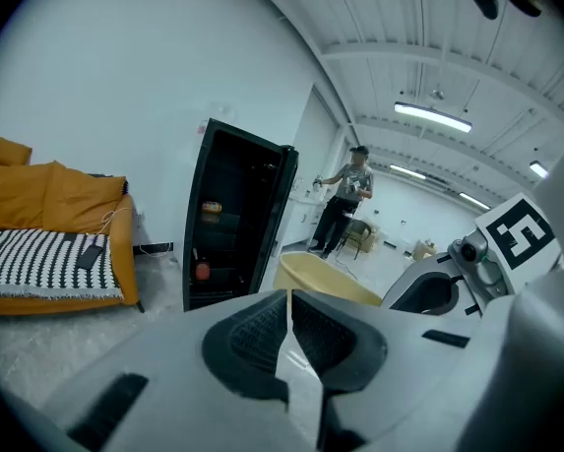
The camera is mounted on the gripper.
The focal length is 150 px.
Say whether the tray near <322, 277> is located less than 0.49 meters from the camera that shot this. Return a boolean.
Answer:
true
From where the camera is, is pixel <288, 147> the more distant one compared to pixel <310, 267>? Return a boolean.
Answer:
true
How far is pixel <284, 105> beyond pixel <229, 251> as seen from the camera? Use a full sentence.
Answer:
The offset in depth of pixel <284, 105> relative to pixel <229, 251> is 0.449 meters.
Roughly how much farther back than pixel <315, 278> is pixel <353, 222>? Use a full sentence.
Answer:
The offset in depth of pixel <353, 222> relative to pixel <315, 278> is 2.519 meters.
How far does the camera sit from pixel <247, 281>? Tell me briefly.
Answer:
The depth of pixel <247, 281> is 0.858 meters.
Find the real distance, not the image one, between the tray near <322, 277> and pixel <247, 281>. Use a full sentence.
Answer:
The vector from the tray near <322, 277> to pixel <247, 281> has a length of 0.703 meters.
